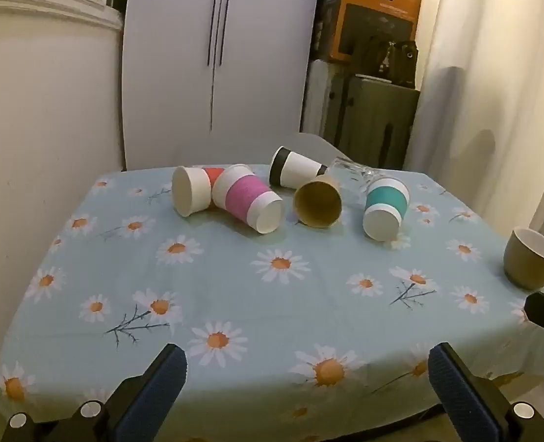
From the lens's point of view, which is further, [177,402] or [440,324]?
[440,324]

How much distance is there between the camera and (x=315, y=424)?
255 millimetres

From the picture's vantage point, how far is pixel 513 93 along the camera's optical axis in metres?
0.764

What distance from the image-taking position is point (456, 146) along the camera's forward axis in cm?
99.6

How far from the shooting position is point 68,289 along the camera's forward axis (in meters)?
0.293

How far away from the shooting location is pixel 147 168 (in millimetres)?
1620

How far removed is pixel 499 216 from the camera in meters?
0.871

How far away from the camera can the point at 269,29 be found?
1.379m

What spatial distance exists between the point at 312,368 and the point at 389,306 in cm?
12.2

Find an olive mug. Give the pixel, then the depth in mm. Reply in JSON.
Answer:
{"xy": [532, 264], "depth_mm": 309}

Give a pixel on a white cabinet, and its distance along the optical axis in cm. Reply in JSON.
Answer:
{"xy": [220, 47], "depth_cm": 138.7}

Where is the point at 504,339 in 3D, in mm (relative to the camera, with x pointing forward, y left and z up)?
(276, -290, -141)

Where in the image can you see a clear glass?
[352, 172]

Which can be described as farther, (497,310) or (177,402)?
(497,310)

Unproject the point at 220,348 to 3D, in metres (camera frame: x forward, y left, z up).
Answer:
(0.248, 0.048, -0.110)

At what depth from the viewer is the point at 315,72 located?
4.861 ft

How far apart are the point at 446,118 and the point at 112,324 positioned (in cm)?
126.3

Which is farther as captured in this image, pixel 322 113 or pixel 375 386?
pixel 322 113

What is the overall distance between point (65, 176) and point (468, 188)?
59.74 inches

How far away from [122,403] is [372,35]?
149.0 cm

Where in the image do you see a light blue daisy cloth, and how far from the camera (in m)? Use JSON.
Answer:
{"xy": [259, 307], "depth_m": 0.295}
